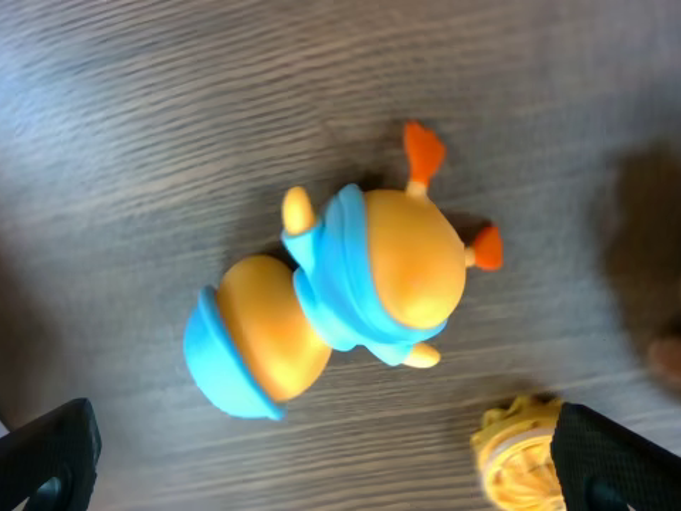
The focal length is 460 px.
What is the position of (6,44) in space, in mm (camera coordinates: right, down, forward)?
(-113, -71, 151)

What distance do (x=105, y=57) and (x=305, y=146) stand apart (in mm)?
74

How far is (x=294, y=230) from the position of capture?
0.479ft

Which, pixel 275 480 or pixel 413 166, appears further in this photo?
pixel 275 480

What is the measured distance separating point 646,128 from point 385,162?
0.089 metres

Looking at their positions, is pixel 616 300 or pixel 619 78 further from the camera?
pixel 616 300

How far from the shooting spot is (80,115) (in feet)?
0.526

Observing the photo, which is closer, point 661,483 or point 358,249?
point 661,483

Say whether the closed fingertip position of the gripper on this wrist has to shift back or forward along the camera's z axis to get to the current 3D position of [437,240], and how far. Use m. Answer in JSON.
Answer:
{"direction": "forward", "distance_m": 0.043}

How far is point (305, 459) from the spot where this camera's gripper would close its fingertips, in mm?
148

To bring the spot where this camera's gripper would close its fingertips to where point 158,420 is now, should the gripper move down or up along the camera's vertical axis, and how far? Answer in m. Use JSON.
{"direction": "down", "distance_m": 0.045}

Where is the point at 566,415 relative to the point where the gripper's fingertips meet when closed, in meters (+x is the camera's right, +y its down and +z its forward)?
(0.047, -0.003, -0.004)

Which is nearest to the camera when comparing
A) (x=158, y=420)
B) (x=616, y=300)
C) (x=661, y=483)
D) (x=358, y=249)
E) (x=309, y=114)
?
(x=661, y=483)

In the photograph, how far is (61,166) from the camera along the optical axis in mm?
168

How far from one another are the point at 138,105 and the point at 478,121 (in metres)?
0.118

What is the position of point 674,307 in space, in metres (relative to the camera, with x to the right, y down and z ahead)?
(0.134, 0.021, 0.186)

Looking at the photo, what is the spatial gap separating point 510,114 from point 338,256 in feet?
0.256

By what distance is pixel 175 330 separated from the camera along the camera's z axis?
197 mm

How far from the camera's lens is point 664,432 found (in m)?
0.214

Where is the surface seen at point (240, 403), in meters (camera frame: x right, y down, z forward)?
(-0.034, 0.050, 0.156)

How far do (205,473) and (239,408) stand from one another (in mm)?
101

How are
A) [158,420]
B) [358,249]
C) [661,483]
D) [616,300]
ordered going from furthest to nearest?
[158,420] → [616,300] → [358,249] → [661,483]

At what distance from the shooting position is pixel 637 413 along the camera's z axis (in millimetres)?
210

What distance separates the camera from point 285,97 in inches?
6.16

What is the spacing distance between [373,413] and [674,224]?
0.471 ft

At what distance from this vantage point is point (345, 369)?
0.203m

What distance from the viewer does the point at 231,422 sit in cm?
21.8
